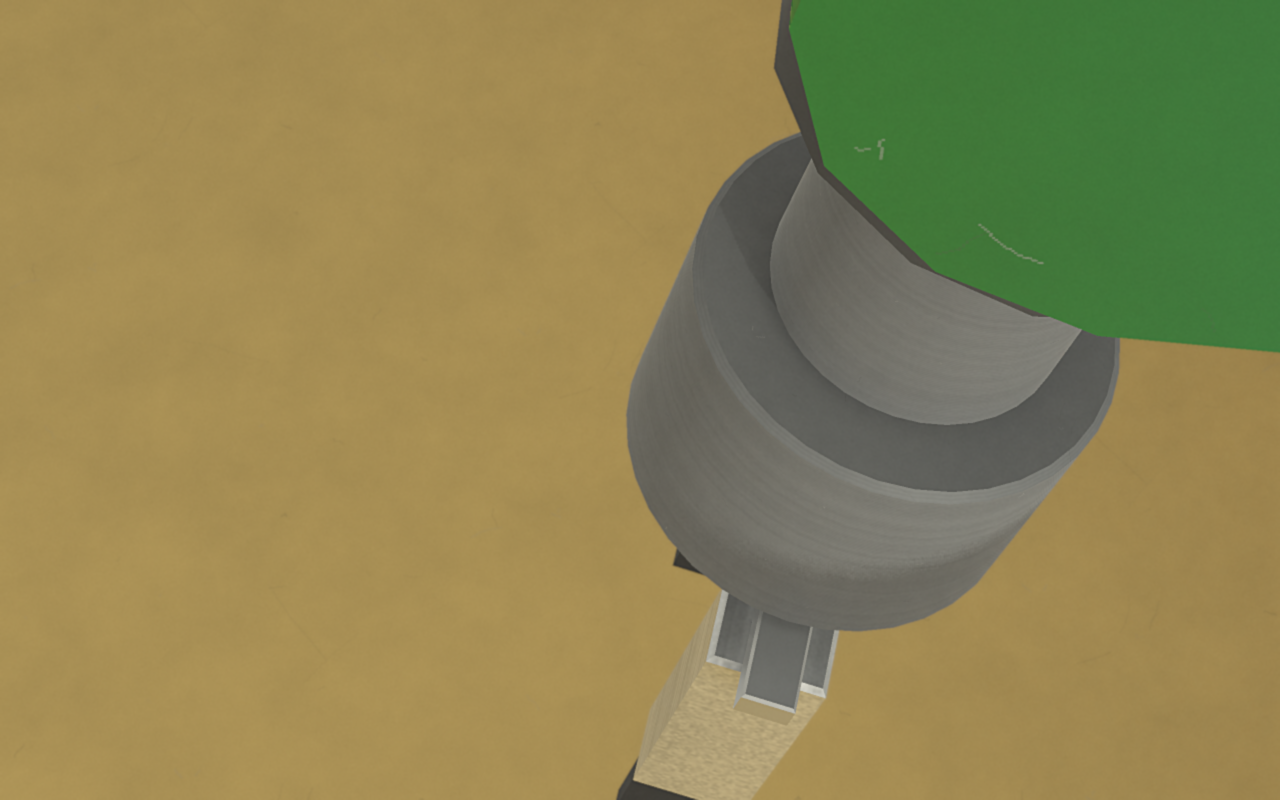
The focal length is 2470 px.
Can you estimate how far the spot at pixel (743, 148) is from the spot at pixel (1107, 345)? Answer in metres. Tell me briefly. -> It comes to 1.36 meters.
So how far is the spot at pixel (1015, 294) from the spot at pixel (483, 291)? Answer in metres. Tell me briefly. -> Around 1.39 meters, point to point.
Depth of the spot at pixel (624, 479) from the viewer? Answer in metres. Tell me briefly. -> The depth is 1.59 meters.
Tell me the distance from the camera to the spot at pixel (1107, 345). Answer in metres. Tell me briefly. -> Around 0.39 meters.
If I'm looking through this camera, how far away is the spot at pixel (743, 148)? Answer in metres. Tell me briefly. -> Looks like 1.73 meters.
How far off is the spot at pixel (651, 159) from whoever took this picture? Answer in metres. Tell me briefly. -> The spot at pixel (651, 159) sits about 1.73 meters away.
What's the depth of the spot at pixel (537, 757) in this frame? Answer in metres. Tell me briefly. -> It's 1.48 meters away.
Give the depth of the spot at pixel (483, 291) relative to the camera. Answer in metres. Tell me briefly. -> It's 1.67 meters away.
